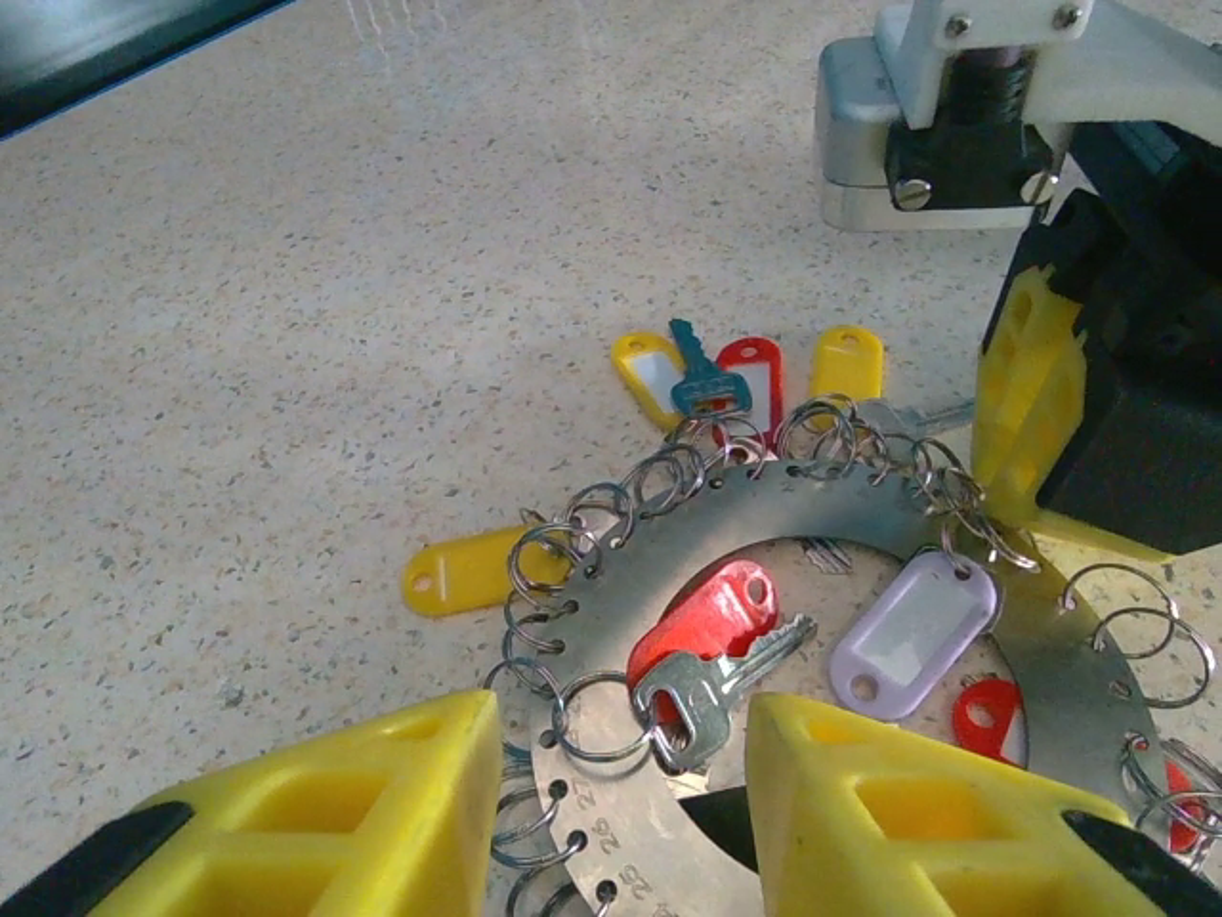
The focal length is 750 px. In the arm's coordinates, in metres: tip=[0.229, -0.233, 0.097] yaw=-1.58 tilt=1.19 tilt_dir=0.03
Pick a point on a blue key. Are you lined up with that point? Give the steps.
Blue key: pixel (711, 390)
Spot straight below the gripper: (660, 882)
Offset right in the picture ~ 0.020 m
Offset up in the picture ~ 0.137 m
Picture right, in the arm's axes = (cos(yaw), sin(yaw)) = (cos(-1.58), sin(-1.58)) = (-0.009, -1.000)
Picture up, in the arm's axes = (-sin(yaw), cos(yaw)) = (1.000, -0.009)
Move = offset right * picture right + offset up * picture up = 0.020 * (-0.009, -1.000) + 0.137 * (1.000, -0.009) = (0.137, -0.021) m
Target = tip + move = (0.229, -0.233) + (0.137, -0.021) = (0.366, -0.254) m
Distance to move = sqrt(0.137**2 + (-0.021)**2) = 0.139 m
Lined up (within 0.02 m)? 0.139 >= 0.02, so no
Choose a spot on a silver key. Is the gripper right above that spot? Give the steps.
Silver key: pixel (701, 686)
Spot straight below the gripper: (660, 882)
Offset right in the picture ~ 0.011 m
Offset up in the picture ~ 0.040 m
Picture right, in the arm's axes = (cos(yaw), sin(yaw)) = (cos(-1.58), sin(-1.58)) = (-0.009, -1.000)
Picture up, in the arm's axes = (-sin(yaw), cos(yaw)) = (1.000, -0.009)
Move = offset right * picture right + offset up * picture up = 0.011 * (-0.009, -1.000) + 0.040 * (1.000, -0.009) = (0.040, -0.011) m
Target = tip + move = (0.229, -0.233) + (0.040, -0.011) = (0.269, -0.244) m
Distance to move = sqrt(0.040**2 + (-0.011)**2) = 0.041 m
Lined up (within 0.02 m)? 0.041 >= 0.02, so no
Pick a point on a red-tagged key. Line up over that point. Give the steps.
Red-tagged key: pixel (732, 610)
Spot straight below the gripper: (660, 882)
Offset right in the picture ~ 0.019 m
Offset up in the picture ~ 0.059 m
Picture right, in the arm's axes = (cos(yaw), sin(yaw)) = (cos(-1.58), sin(-1.58)) = (-0.009, -1.000)
Picture up, in the arm's axes = (-sin(yaw), cos(yaw)) = (1.000, -0.009)
Move = offset right * picture right + offset up * picture up = 0.019 * (-0.009, -1.000) + 0.059 * (1.000, -0.009) = (0.059, -0.020) m
Target = tip + move = (0.229, -0.233) + (0.059, -0.020) = (0.288, -0.253) m
Distance to move = sqrt(0.059**2 + (-0.020)**2) = 0.062 m
Already lined up (within 0.02 m)? 0.062 >= 0.02, so no
